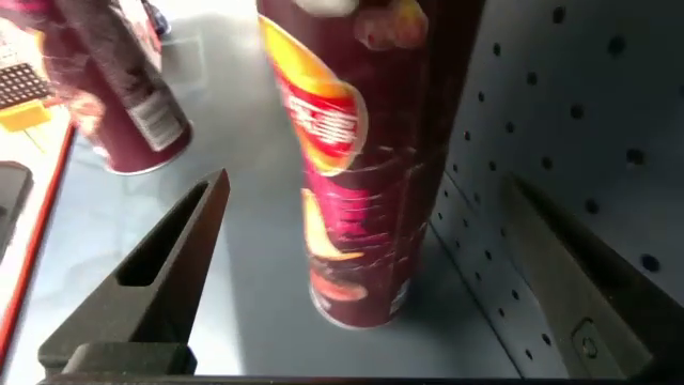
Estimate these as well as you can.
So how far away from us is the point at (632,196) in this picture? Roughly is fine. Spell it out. Twelve centimetres.
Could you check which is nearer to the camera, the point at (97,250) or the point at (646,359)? The point at (646,359).
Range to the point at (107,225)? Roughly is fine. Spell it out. Twenty-nine centimetres.
